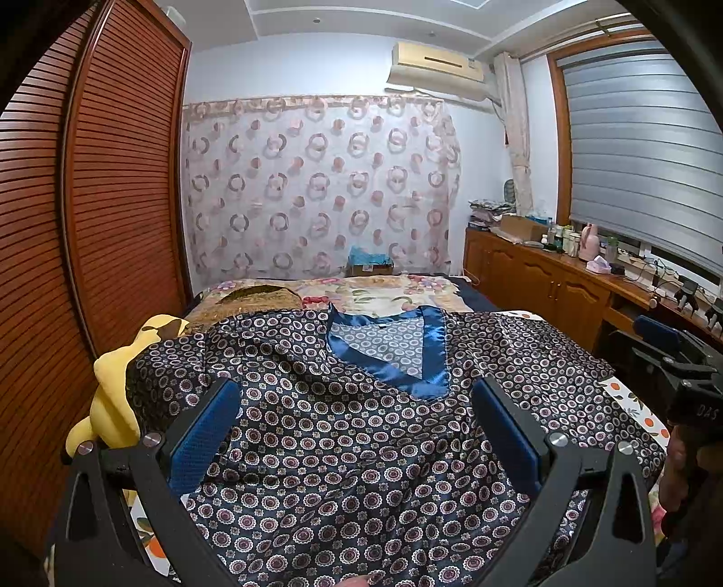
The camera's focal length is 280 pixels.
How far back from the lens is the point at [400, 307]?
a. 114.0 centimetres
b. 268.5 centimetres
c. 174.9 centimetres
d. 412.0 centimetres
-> a.
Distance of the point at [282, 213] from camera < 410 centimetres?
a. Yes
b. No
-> a.
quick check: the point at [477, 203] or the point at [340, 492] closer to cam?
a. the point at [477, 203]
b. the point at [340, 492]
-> b.
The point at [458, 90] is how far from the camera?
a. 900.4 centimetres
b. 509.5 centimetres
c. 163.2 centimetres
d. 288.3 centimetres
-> c.
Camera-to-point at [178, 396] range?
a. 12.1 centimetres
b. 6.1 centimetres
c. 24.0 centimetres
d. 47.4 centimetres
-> c.
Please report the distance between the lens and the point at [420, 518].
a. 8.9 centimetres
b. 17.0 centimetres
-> b.
